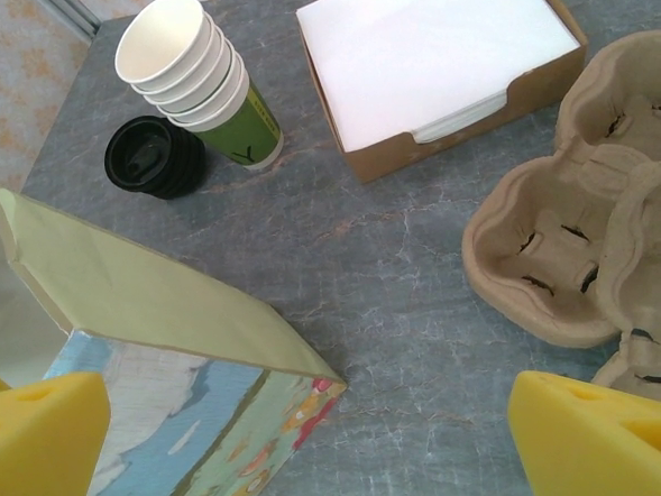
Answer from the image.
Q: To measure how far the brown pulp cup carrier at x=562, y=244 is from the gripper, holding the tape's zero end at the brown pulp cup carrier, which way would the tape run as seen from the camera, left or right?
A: Left.
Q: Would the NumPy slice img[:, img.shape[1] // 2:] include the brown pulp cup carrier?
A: Yes.
